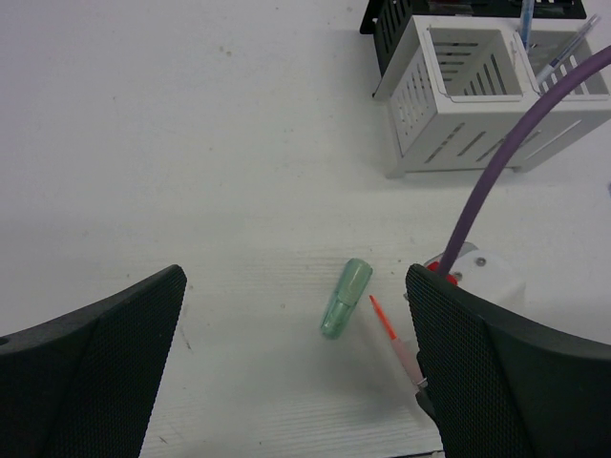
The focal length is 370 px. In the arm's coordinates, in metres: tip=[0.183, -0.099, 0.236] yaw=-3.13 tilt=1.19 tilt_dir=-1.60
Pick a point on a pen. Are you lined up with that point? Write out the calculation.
Pen: at (578, 38)
Spot straight below the gripper: (274, 337)
Gap right in the picture ≈ 0.280 m
Gap up in the picture ≈ 0.272 m
Picture right, in the arm's axes = (cos(yaw), sin(yaw)) = (cos(-3.13), sin(-3.13)) = (-1.000, -0.012)
Picture up, in the arm's axes = (-sin(yaw), cos(yaw)) = (0.012, -1.000)
Move = gap right × picture right + gap up × picture up = 0.280 × (-1.000, -0.012) + 0.272 × (0.012, -1.000) = (-0.277, -0.275) m
Goal = tip + move = (0.183, -0.099) + (-0.277, -0.275) = (-0.094, -0.374) m
Distance to move = √((-0.277)² + (-0.275)²) = 0.390 m
Lined up (within 0.02 m)? 0.390 ≥ 0.02, so no
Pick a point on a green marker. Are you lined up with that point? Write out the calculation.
Green marker: at (355, 277)
Spot straight below the gripper: (274, 337)
Gap right in the picture ≈ 0.080 m
Gap up in the picture ≈ 0.059 m
Picture right, in the arm's axes = (cos(yaw), sin(yaw)) = (cos(-3.13), sin(-3.13)) = (-1.000, -0.012)
Picture up, in the arm's axes = (-sin(yaw), cos(yaw)) = (0.012, -1.000)
Move = gap right × picture right + gap up × picture up = 0.080 × (-1.000, -0.012) + 0.059 × (0.012, -1.000) = (-0.079, -0.060) m
Goal = tip + move = (0.183, -0.099) + (-0.079, -0.060) = (0.104, -0.159) m
Distance to move = √((-0.079)² + (-0.060)²) = 0.099 m
Lined up (within 0.02 m)? 0.099 ≥ 0.02, so no
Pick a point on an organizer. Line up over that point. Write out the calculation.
Organizer: at (456, 86)
Spot straight below the gripper: (274, 337)
Gap right in the picture ≈ 0.193 m
Gap up in the picture ≈ 0.269 m
Picture right, in the arm's axes = (cos(yaw), sin(yaw)) = (cos(-3.13), sin(-3.13)) = (-1.000, -0.012)
Picture up, in the arm's axes = (-sin(yaw), cos(yaw)) = (0.012, -1.000)
Move = gap right × picture right + gap up × picture up = 0.193 × (-1.000, -0.012) + 0.269 × (0.012, -1.000) = (-0.190, -0.271) m
Goal = tip + move = (0.183, -0.099) + (-0.190, -0.271) = (-0.007, -0.370) m
Distance to move = √((-0.190)² + (-0.271)²) = 0.331 m
Lined up before moving (within 0.02 m)? 0.331 ≥ 0.02, so no
